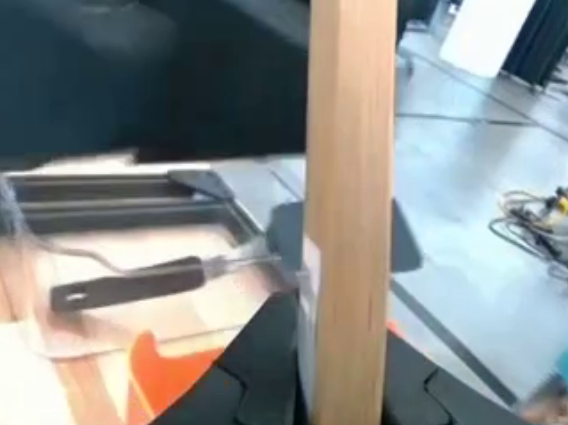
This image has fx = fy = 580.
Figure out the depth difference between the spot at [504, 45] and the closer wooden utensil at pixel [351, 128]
About 538.8 cm.
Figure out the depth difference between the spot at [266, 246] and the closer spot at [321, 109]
About 37.3 cm.
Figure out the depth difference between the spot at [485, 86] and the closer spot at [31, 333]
About 519.9 cm.
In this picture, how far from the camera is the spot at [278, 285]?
About 55.4 cm.
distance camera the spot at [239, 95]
About 9.7 cm.
